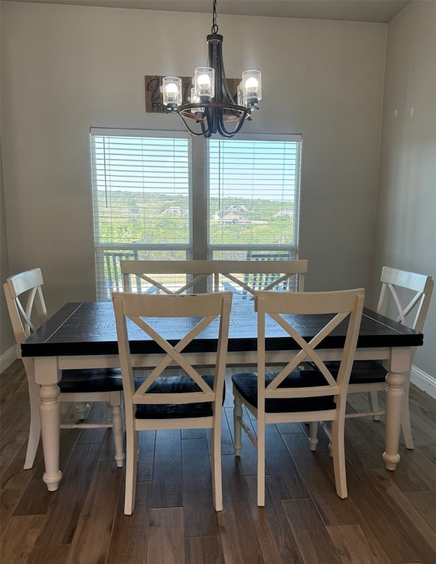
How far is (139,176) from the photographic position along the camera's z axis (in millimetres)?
3416

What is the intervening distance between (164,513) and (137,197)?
2516mm

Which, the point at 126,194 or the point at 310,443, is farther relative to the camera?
the point at 126,194

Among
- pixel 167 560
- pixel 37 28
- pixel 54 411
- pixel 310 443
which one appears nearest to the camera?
pixel 167 560

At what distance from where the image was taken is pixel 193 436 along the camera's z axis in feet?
7.61

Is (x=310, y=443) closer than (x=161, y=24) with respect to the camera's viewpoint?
Yes

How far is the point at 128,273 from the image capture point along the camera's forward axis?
2.68 metres

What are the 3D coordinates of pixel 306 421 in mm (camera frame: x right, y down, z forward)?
(402, 635, 1780)

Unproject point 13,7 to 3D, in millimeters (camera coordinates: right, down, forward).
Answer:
(-1619, -2175, 3100)

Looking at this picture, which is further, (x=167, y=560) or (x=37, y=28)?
(x=37, y=28)

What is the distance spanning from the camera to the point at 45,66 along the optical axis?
3.20 metres

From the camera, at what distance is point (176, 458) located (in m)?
2.11

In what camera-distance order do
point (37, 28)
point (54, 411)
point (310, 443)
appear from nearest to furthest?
point (54, 411), point (310, 443), point (37, 28)

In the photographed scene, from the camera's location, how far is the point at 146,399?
1.65 meters

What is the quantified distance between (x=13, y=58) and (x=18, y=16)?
1.03 feet

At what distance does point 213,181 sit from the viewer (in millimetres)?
3482

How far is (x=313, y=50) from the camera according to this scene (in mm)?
3393

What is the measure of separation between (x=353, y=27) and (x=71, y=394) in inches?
144

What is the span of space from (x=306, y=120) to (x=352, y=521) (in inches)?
120

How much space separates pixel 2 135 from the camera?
3234 millimetres

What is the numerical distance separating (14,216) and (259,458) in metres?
2.83

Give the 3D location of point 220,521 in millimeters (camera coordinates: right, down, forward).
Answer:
(10, 1014, 1655)

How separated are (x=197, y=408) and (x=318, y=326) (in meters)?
0.72
